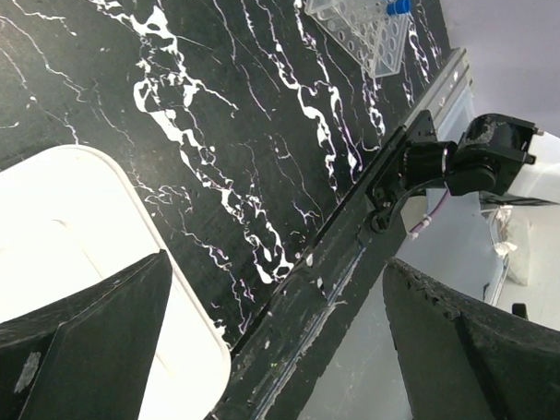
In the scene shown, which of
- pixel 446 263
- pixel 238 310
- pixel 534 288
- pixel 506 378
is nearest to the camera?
pixel 506 378

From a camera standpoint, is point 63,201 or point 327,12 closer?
point 63,201

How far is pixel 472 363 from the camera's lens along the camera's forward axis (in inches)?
3.13

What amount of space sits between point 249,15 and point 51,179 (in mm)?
213

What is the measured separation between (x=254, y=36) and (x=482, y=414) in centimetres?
33.4

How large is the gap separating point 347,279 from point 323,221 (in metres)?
0.08

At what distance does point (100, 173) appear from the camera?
244mm

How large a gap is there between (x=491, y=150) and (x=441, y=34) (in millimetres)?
288

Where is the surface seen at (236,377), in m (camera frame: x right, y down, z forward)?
(-0.038, 0.147, 0.348)

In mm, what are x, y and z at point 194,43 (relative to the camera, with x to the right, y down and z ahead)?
(-65, -125, 301)

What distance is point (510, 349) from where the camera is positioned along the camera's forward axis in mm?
67

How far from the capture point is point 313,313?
1.381ft

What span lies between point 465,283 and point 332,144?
49.2 centimetres

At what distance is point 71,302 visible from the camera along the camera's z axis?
95 millimetres

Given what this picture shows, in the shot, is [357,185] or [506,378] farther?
[357,185]

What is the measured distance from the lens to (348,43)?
0.44 m

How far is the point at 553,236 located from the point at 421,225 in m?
2.73

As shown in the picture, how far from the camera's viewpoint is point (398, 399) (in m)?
0.57

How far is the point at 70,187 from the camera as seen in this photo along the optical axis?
0.23 meters

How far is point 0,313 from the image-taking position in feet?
0.70

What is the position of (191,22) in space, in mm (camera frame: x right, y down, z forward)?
(-66, -140, 298)

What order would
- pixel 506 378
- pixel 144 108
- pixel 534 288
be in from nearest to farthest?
pixel 506 378, pixel 144 108, pixel 534 288
